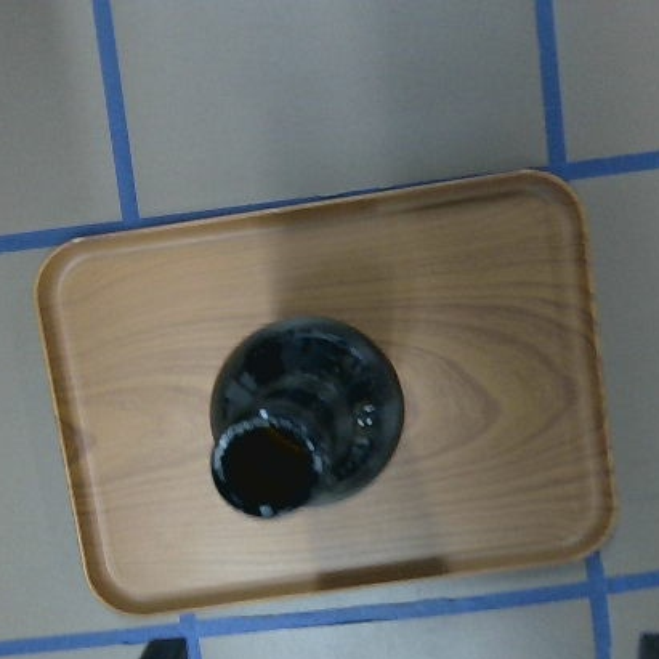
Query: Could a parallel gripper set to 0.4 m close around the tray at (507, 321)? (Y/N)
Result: Y
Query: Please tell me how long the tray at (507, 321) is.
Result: 0.316 m
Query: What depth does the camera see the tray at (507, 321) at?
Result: 0.425 m
